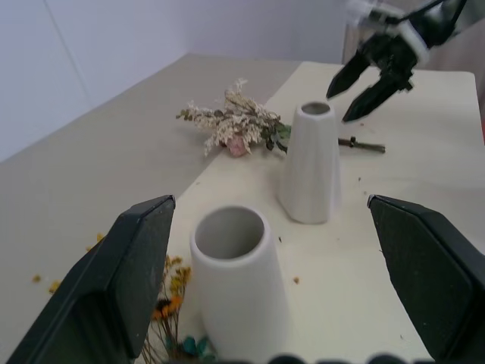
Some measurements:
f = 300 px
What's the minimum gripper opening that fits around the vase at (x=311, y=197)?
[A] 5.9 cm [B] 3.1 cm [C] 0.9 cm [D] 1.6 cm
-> [A] 5.9 cm
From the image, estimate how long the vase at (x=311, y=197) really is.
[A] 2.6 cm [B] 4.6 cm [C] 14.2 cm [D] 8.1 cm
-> [C] 14.2 cm
